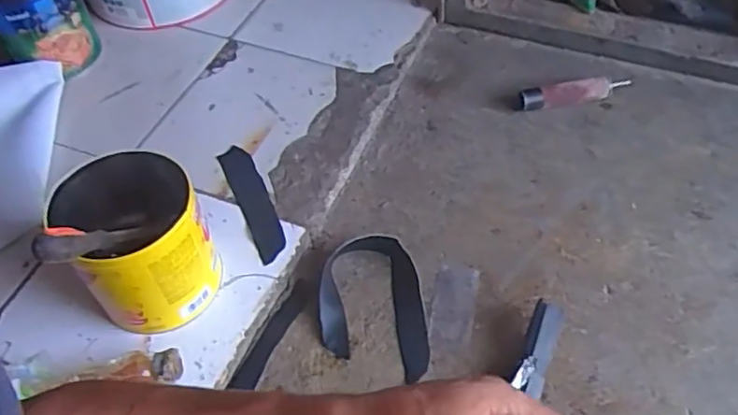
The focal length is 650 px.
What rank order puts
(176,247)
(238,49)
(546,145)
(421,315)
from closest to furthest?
(176,247) < (421,315) < (546,145) < (238,49)

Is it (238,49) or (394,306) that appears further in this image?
(238,49)

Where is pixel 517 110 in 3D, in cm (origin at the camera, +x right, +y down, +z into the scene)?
(21.7, -14.1, 94.8)

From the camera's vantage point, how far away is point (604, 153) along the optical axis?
0.89 meters

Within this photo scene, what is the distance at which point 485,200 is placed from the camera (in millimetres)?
851

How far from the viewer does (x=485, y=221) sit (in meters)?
0.83

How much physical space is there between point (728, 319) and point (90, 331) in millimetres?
728

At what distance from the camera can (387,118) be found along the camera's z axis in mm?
965

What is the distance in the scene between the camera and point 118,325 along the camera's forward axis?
0.73 metres

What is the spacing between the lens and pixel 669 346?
718mm

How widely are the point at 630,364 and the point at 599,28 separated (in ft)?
1.82

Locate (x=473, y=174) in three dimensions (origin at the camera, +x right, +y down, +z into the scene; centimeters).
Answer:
(14.3, -4.5, 88.7)

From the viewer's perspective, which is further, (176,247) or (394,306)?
(394,306)

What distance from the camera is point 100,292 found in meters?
0.68

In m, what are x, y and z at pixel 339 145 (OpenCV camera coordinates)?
(-0.041, -0.088, 0.913)

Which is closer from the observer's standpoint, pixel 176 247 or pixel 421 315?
pixel 176 247

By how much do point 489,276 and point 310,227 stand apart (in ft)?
0.77

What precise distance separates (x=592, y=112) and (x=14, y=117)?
824 mm

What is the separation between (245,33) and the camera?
1.05m

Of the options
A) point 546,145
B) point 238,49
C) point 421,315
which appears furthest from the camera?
point 238,49

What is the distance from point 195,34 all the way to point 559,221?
2.114 ft

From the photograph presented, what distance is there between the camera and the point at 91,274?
2.148ft

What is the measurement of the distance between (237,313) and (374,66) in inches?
17.83
